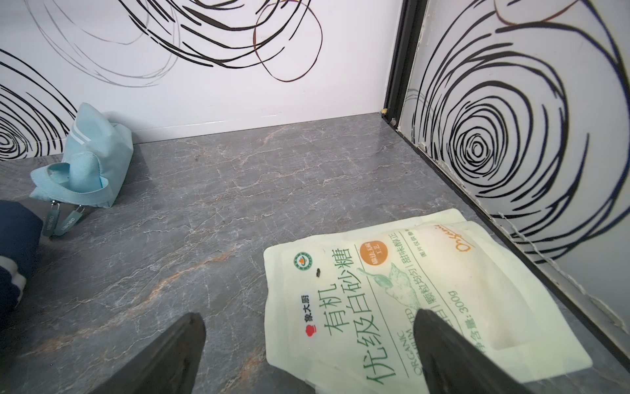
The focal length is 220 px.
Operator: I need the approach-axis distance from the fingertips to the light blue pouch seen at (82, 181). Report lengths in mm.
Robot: 169
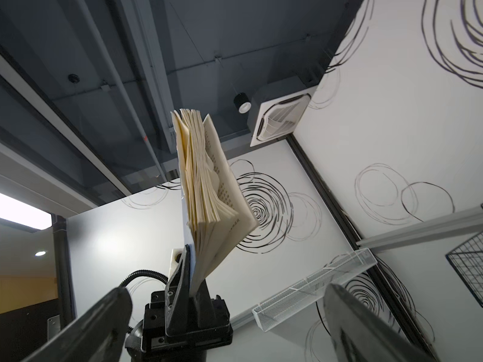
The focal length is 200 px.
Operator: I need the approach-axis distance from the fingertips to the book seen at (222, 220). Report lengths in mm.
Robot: 77
